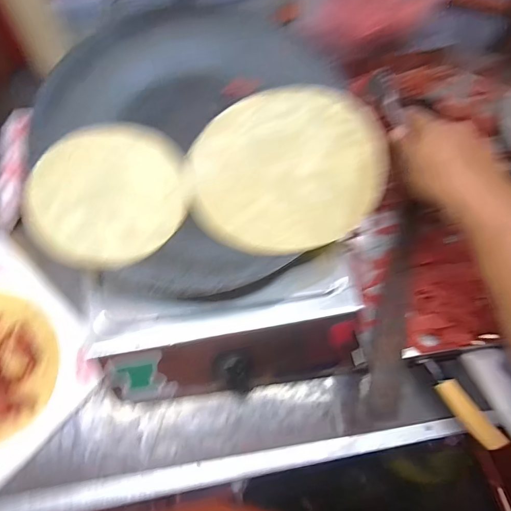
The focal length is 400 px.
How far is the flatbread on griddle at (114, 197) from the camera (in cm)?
40.0
